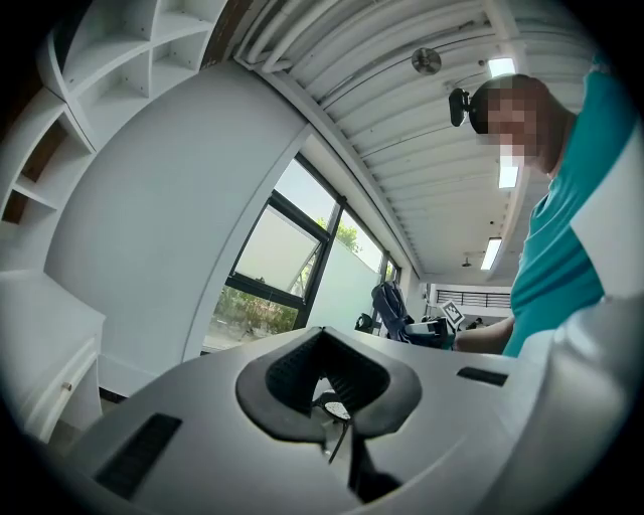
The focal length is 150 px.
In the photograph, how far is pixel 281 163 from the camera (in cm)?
109.4

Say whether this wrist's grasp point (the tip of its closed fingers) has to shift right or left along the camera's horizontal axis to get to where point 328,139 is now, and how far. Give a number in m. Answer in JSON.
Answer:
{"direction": "right", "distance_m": 0.077}

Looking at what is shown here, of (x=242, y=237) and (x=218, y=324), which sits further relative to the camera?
(x=218, y=324)

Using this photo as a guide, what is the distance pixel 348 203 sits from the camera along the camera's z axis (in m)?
2.14

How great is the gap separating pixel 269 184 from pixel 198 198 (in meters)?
0.50

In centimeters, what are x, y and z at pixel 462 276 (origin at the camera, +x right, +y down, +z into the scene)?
(377.6, 55.0, 318.0)

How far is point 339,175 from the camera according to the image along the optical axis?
1714 mm

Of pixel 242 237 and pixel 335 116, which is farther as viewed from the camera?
pixel 335 116

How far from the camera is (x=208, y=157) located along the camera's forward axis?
72.2cm

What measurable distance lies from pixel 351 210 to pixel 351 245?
1.741 ft

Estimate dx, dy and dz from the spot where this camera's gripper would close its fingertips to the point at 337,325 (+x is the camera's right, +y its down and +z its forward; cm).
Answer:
(22.5, 90.5, 186.0)

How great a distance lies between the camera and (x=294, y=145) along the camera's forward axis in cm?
117.1

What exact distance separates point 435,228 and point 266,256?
2.78m

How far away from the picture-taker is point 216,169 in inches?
30.27

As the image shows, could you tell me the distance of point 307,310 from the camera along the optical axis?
157.2 cm

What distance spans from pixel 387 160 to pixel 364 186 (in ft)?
1.44

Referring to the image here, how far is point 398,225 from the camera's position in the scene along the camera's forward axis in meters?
2.52

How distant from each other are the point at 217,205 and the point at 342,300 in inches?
71.33

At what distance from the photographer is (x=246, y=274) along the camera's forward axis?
1278 mm

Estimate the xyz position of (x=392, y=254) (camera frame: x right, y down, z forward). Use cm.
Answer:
(159.0, -1.2, 316.5)

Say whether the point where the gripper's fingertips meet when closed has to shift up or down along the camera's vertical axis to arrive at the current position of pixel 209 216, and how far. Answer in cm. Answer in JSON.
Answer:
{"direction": "up", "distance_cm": 28.0}

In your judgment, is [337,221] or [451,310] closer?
[451,310]

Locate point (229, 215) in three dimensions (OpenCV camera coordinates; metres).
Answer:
(-0.561, -0.247, 0.849)

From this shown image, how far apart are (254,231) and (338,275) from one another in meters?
1.19

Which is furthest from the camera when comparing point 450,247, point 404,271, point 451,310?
point 404,271

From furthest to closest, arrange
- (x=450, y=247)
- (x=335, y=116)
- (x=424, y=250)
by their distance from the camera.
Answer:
(x=424, y=250) > (x=450, y=247) > (x=335, y=116)

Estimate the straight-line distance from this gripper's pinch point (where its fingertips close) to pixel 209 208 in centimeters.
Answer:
98.3
